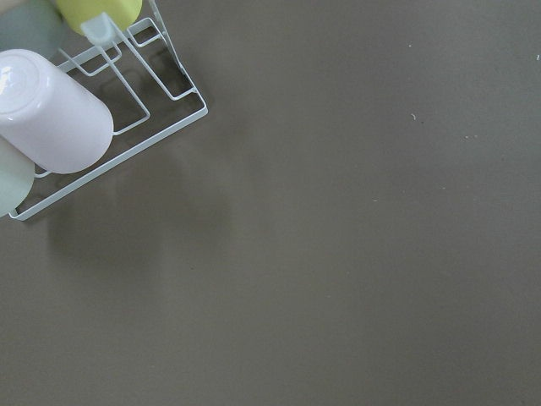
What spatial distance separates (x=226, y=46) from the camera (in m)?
0.447

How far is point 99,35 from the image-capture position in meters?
0.272

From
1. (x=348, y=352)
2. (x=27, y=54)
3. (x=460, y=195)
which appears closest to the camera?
(x=27, y=54)

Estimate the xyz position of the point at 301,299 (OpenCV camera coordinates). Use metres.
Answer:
(0.030, 0.093, 0.391)

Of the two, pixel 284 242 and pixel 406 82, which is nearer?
pixel 284 242

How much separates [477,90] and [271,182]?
9.94 inches

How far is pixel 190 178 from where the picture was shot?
0.416 m

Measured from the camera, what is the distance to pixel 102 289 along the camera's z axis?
392mm

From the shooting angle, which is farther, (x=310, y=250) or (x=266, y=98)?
(x=266, y=98)

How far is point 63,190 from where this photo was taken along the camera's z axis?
402mm

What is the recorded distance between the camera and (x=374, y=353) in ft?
1.251

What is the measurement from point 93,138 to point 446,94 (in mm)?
365

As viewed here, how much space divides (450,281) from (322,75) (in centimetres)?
25.7

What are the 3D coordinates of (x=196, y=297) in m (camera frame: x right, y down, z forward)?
(-0.074, 0.092, 0.391)

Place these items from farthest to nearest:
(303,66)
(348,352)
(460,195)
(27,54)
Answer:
(303,66) → (460,195) → (348,352) → (27,54)

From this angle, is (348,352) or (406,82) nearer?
(348,352)

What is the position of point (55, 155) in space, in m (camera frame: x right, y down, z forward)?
(-0.166, -0.039, 0.302)

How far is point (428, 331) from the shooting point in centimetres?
38.5

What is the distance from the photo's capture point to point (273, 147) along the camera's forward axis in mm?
423

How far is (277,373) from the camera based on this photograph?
1.238 feet

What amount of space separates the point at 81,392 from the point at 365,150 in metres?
0.372

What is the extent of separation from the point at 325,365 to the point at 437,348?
11.0 cm

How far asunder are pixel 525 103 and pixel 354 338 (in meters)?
0.319
